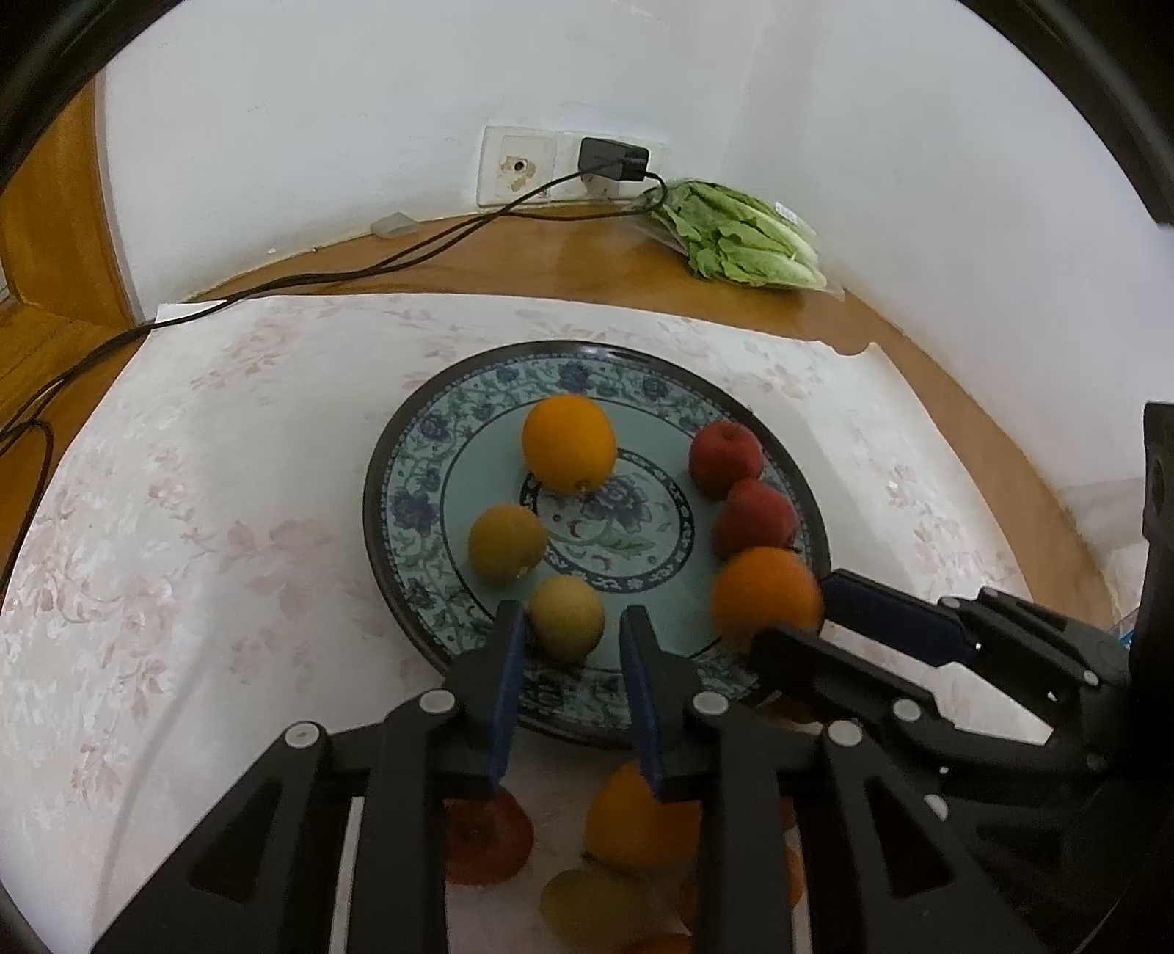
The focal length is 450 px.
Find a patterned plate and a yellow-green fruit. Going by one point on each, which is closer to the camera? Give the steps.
Patterned plate: at (446, 459), depth ≈ 16.6 cm
Yellow-green fruit: at (507, 538), depth ≈ 13.1 cm
Depths: 13.1 < 16.6
Closer: yellow-green fruit
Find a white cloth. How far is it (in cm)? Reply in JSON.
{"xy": [193, 601], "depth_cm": 11.5}
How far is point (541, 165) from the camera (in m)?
0.371
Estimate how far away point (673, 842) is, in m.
0.083
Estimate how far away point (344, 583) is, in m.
0.135
